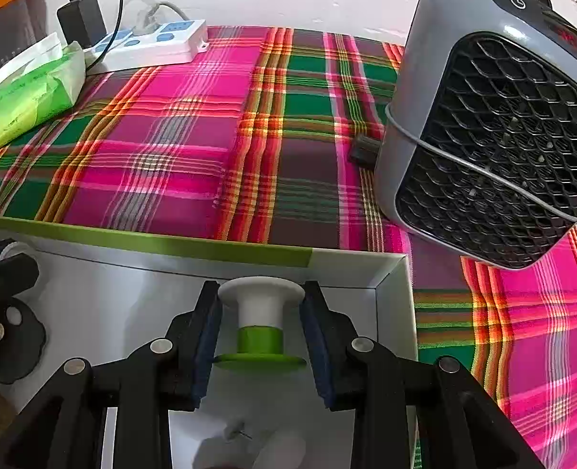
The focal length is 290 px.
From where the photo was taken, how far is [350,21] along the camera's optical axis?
30.8 cm

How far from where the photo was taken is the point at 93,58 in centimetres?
22.4

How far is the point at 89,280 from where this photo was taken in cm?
12.6

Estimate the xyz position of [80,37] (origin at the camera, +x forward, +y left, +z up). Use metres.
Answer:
(0.216, 0.233, 0.225)

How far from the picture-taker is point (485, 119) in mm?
83

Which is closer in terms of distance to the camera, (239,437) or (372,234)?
(239,437)

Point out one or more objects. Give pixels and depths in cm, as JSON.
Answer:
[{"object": "white-and-green spool", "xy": [260, 321], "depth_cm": 10.0}, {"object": "white tray", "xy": [391, 278], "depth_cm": 11.6}]

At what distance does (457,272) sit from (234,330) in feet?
0.398

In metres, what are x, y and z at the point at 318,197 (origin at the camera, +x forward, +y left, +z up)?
(0.166, -0.017, 0.021)

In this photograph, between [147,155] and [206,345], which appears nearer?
[206,345]

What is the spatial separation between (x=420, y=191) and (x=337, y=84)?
162 millimetres

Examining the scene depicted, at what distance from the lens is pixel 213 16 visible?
0.319 m

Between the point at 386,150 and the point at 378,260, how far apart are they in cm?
5.2

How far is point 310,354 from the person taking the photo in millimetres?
96

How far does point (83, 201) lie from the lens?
0.495ft

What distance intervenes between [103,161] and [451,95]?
20.3 cm

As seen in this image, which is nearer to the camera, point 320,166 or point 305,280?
point 305,280

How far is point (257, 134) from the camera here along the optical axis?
0.190 metres
